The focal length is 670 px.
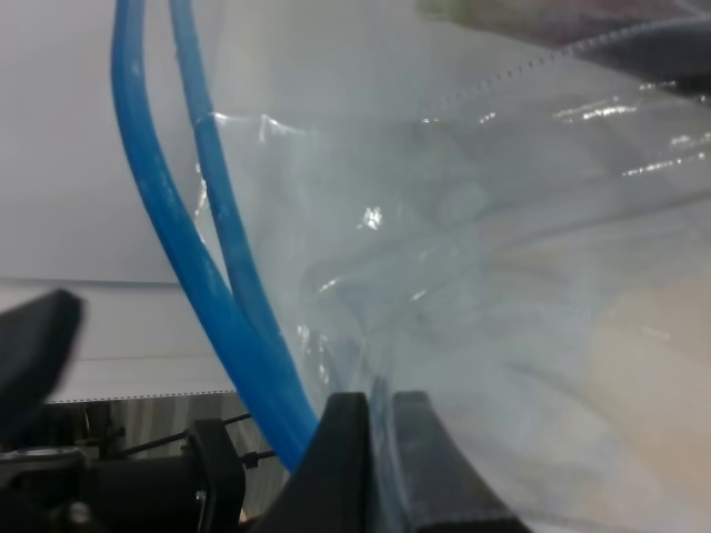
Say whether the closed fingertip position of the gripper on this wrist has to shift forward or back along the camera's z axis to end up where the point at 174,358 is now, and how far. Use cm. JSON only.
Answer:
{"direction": "forward", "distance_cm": 143.3}

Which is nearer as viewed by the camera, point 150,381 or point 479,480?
point 479,480

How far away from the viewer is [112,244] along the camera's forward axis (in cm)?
98.0

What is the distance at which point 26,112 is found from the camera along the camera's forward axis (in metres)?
0.785

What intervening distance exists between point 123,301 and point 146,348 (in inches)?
6.38

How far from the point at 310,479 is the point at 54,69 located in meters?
0.793

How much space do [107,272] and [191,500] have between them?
535 millimetres

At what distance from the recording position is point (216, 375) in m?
1.651

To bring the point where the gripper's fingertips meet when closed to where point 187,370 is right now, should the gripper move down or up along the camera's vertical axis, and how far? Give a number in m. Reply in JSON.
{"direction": "down", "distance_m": 0.206}

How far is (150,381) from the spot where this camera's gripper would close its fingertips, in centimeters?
154.9

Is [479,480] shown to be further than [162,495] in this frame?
No

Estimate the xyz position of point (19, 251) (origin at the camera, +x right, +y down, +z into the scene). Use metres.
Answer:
(-0.458, -0.027, 0.929)

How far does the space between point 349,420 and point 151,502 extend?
0.524 m

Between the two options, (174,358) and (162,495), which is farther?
(174,358)

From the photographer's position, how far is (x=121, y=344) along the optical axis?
1.473 meters

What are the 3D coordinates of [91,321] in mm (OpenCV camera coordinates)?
(-542, 105, 1399)

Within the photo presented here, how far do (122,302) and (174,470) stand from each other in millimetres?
855

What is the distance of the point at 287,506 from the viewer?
0.265ft

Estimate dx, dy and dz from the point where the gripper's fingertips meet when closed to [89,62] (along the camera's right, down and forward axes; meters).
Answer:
(-0.305, -0.268, 0.651)

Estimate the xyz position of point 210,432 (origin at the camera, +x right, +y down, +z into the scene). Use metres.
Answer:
(-0.134, 0.152, 0.632)

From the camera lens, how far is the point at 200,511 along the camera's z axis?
0.586 m

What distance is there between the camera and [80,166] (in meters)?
0.860

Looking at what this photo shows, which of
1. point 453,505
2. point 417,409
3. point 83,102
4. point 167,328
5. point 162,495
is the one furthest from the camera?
point 167,328

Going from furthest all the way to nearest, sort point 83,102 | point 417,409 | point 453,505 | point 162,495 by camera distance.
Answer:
point 83,102 → point 162,495 → point 417,409 → point 453,505

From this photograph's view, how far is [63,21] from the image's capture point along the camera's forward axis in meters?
0.730

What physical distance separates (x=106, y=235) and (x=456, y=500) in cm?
95.5

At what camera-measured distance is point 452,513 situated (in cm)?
7.9
